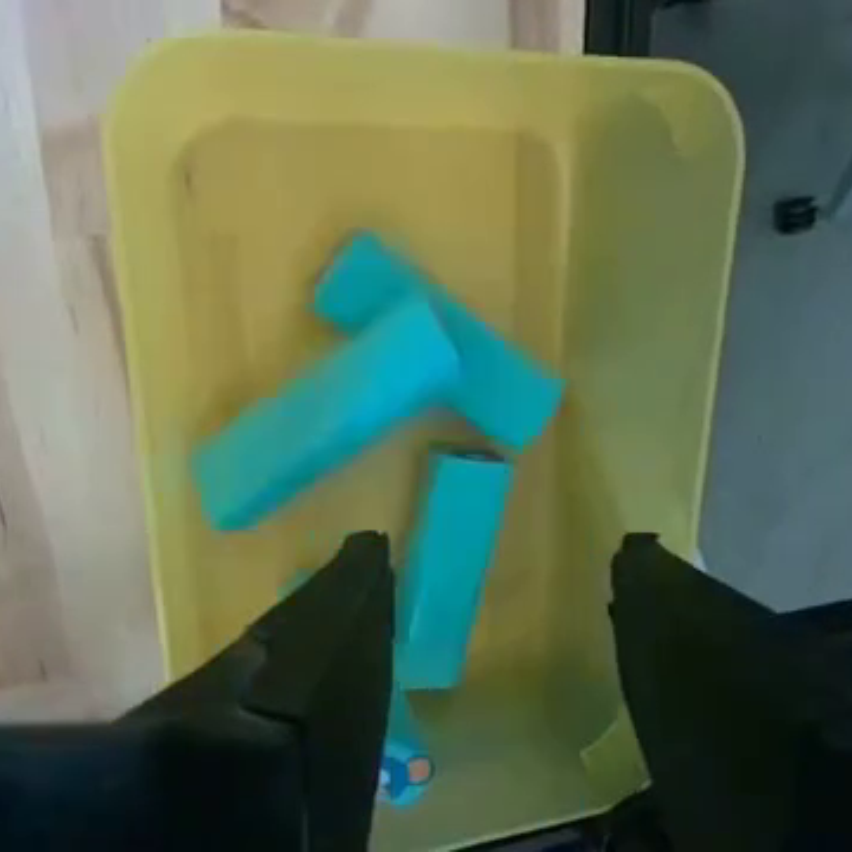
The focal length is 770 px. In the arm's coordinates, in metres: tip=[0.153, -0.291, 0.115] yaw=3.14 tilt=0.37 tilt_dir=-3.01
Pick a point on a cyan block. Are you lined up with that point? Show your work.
Cyan block: at (384, 377)
Going straight down, the gripper lands at: (348, 411)
Gap right in the picture ≈ 0.009 m
Gap up in the picture ≈ 0.008 m
Picture right, in the arm's axes = (cos(yaw), sin(yaw)) = (cos(3.14), sin(3.14)) = (-1.000, 0.002)
Picture up, in the arm's axes = (-sin(yaw), cos(yaw)) = (-0.002, -1.000)
Move = gap right × picture right + gap up × picture up = 0.009 × (-1.000, 0.002) + 0.008 × (-0.002, -1.000) = (-0.009, -0.008) m
New position = tip + move = (0.153, -0.291) + (-0.009, -0.008) = (0.144, -0.299) m
Distance to move = √((-0.009)² + (-0.008)²) = 0.012 m
Lined up (within 0.02 m)? 0.012 < 0.02, so yes
